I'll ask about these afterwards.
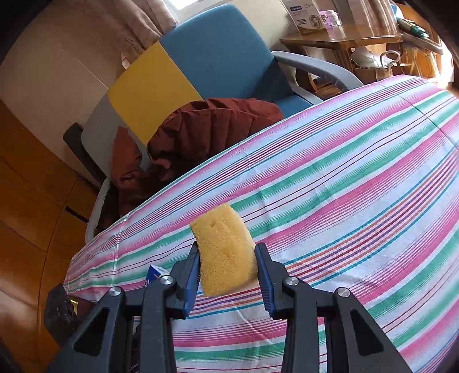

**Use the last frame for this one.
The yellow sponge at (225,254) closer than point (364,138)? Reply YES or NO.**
YES.

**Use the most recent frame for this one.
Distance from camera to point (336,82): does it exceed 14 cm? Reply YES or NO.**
YES.

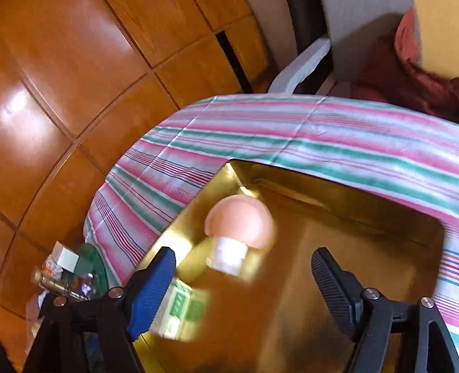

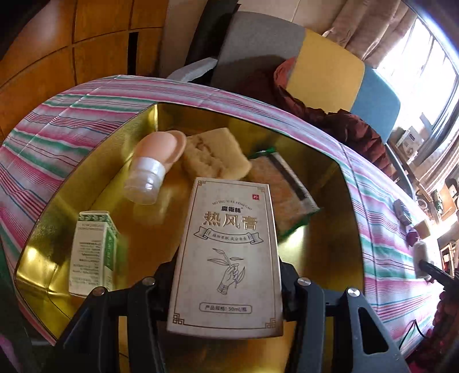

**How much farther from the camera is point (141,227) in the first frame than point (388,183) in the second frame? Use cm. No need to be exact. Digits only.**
13

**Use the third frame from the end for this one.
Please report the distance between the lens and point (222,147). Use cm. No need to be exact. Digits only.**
42

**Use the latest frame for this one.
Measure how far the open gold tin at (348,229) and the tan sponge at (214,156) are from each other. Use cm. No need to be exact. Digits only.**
16

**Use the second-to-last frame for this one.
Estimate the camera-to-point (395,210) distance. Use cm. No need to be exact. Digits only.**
15

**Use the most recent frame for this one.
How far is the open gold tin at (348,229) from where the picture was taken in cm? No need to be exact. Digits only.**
15

